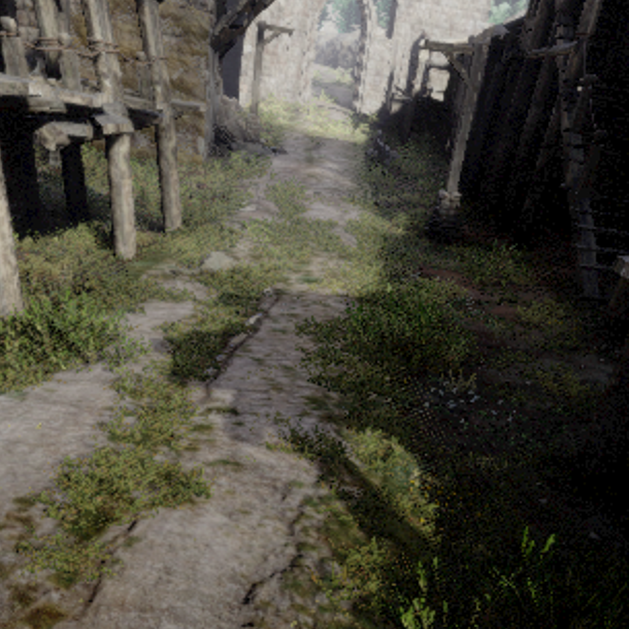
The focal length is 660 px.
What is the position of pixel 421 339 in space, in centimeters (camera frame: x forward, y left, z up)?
(918, -151, -40)

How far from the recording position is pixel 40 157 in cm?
2376

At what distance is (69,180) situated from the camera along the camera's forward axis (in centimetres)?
1595

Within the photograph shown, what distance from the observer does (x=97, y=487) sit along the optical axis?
5.08m

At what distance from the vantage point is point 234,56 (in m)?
46.7

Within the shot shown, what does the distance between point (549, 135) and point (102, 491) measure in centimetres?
1625

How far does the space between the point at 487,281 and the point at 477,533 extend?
32.6 feet

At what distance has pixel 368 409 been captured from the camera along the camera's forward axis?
7.31 metres

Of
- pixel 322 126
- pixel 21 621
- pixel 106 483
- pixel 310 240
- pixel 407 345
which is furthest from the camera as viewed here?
pixel 322 126

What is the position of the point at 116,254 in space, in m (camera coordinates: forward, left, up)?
(13.23, 3.77, 1.02)

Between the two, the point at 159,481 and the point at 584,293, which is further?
the point at 584,293

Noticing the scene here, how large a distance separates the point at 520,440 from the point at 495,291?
669 cm

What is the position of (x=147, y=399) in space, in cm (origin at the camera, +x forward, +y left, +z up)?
(687, 172, -92)

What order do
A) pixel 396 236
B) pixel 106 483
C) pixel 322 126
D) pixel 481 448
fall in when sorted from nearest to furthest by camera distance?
pixel 106 483
pixel 481 448
pixel 396 236
pixel 322 126

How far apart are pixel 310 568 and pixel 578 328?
910 cm

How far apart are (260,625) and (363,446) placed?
2834 millimetres

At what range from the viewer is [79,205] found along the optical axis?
16.2 m

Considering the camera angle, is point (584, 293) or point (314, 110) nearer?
point (584, 293)

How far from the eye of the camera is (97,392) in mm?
6810

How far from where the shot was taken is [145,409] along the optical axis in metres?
6.48

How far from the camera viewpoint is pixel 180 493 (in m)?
5.10

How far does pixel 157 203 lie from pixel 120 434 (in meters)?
13.3

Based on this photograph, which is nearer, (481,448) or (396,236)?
(481,448)
